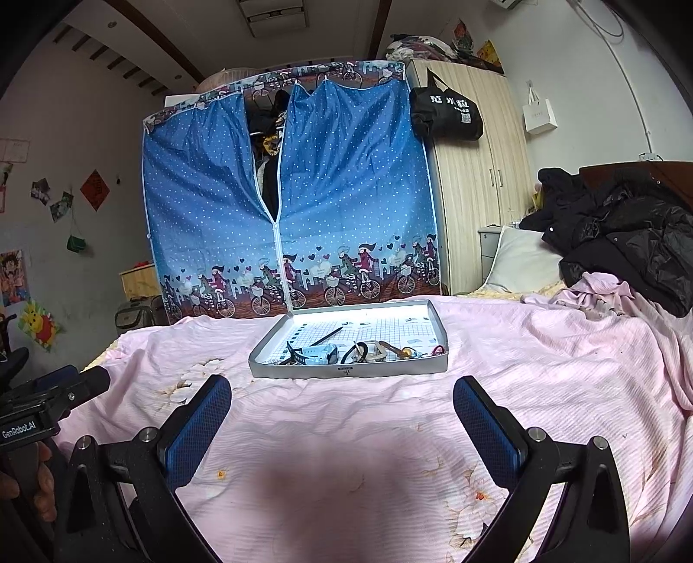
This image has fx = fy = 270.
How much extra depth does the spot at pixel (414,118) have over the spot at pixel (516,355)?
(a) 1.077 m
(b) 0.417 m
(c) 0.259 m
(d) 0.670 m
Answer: d
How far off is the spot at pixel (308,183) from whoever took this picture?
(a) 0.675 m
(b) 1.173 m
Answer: b
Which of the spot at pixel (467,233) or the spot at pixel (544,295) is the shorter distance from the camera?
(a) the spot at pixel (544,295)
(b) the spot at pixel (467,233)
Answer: a
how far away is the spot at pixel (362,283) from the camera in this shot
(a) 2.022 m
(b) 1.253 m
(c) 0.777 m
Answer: b
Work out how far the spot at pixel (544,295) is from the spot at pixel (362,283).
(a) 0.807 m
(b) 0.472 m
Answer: a
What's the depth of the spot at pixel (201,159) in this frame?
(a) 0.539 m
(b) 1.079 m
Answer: b
